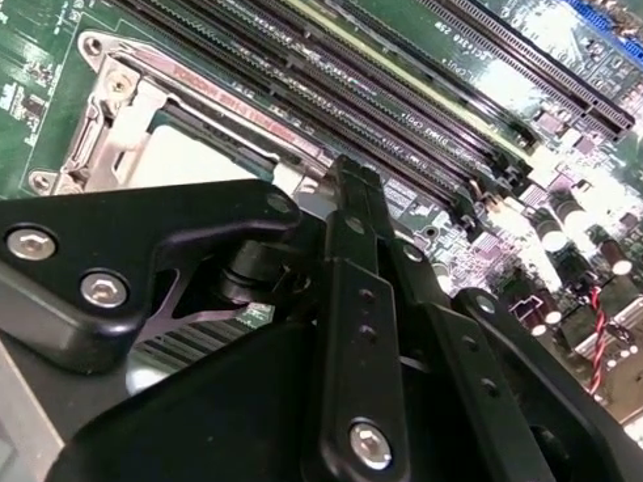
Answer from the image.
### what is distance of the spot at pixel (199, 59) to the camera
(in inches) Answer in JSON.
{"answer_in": 6.1}

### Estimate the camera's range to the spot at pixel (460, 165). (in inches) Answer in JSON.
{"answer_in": 6.6}

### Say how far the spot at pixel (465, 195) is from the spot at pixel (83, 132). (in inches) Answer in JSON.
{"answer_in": 5.0}

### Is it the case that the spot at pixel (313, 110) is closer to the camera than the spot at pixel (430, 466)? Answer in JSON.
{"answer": false}

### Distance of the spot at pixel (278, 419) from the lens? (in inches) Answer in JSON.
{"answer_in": 2.8}

